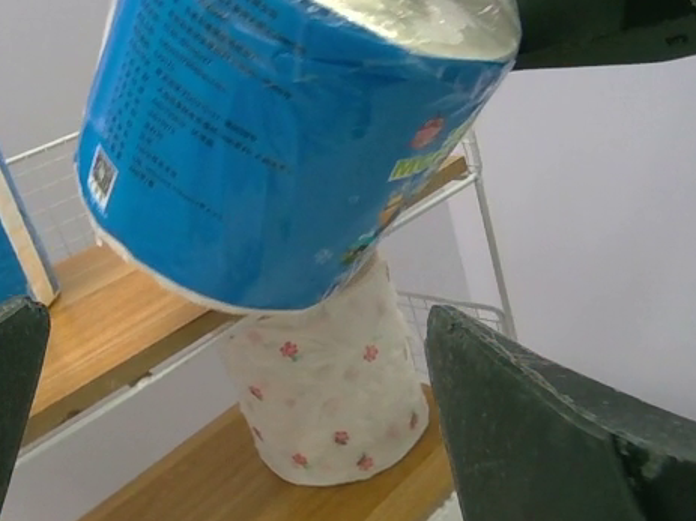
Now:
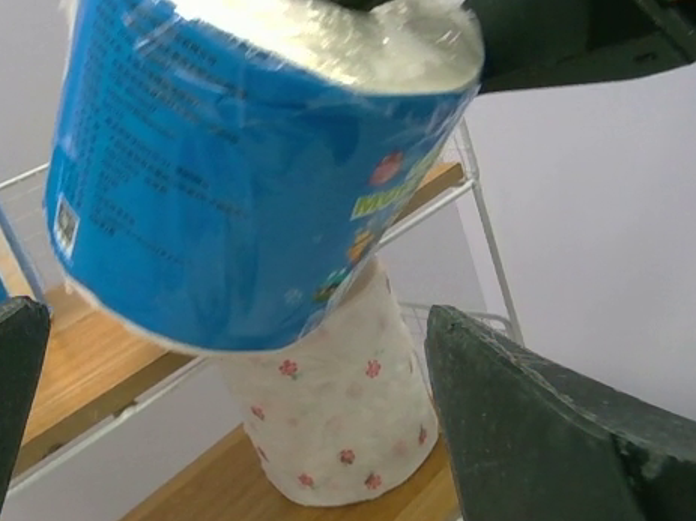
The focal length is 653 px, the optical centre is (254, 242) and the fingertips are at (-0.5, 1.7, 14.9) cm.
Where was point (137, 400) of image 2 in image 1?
[152, 371]
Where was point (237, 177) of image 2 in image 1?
[285, 132]
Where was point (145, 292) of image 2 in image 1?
[179, 244]
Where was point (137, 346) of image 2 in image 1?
[152, 319]
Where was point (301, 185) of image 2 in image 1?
[346, 144]
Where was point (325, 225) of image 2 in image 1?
[363, 186]
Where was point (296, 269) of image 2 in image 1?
[330, 229]
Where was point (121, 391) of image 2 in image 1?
[137, 361]
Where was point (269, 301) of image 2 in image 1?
[300, 260]
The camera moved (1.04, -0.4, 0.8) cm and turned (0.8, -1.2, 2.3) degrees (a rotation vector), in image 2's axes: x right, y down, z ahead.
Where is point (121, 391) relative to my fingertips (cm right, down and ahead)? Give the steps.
Same point in image 1: (137, 361)
Lens distortion: small
Without the rotation = (137, 361) rotated by (-0.8, 1.2, -2.3) degrees = (156, 374)
Parallax in x = 156 - 121 = 35 px
Pixels from centre = 156 - 254 = -98 px
Depth = (focal length * move right - pixels from centre * move ahead) / parallax = (653 * 1.04 - (-98) * 0.8) / 35 = (679.12 - (-78.4)) / 35 = 757.52 / 35 = 21.6 cm
Right of the camera = (x - centre x) * depth / focal length = (121 - 254) * 21.6 / 653 = -4.4 cm
Down from the camera = (y - centre y) * depth / focal length = (391 - 242) * 21.6 / 653 = 4.9 cm
From the fingertips = (right, down, depth) - fingertips = (-4.4, 4.9, 21.6) - (-0.5, 1.7, 14.9) = (-3.9, 3.2, 6.7) cm
Between the fingers? no
